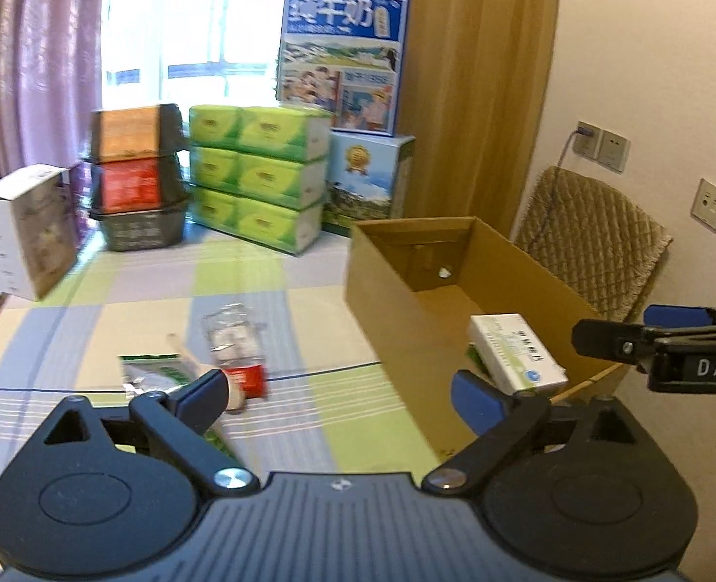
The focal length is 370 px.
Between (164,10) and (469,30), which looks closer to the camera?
(469,30)

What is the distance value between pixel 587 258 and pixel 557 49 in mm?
598

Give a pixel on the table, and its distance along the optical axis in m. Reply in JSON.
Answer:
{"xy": [103, 326], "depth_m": 0.422}

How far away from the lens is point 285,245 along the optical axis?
62.9cm

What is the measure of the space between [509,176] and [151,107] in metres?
0.923

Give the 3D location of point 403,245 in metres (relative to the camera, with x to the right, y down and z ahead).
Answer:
(0.066, -0.066, 0.527)

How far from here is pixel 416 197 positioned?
88.1 centimetres

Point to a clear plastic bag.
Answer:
(233, 331)

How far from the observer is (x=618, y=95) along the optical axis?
634mm

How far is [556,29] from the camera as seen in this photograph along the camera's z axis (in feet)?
2.386

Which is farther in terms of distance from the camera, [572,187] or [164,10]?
[164,10]

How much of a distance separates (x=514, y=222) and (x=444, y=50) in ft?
1.885

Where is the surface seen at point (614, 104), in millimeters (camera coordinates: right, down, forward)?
(643, -454, 653)

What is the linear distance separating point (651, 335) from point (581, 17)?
3.369 feet

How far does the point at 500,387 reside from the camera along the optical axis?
34.9cm

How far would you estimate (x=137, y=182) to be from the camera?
513 mm

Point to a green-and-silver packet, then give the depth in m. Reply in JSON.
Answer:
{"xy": [149, 373], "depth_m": 0.331}

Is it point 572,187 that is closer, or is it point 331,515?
point 331,515

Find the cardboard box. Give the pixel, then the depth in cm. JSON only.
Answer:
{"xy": [387, 311], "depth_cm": 41.2}

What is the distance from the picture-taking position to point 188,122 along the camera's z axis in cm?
58.2

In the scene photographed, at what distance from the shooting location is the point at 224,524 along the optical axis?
0.153 ft
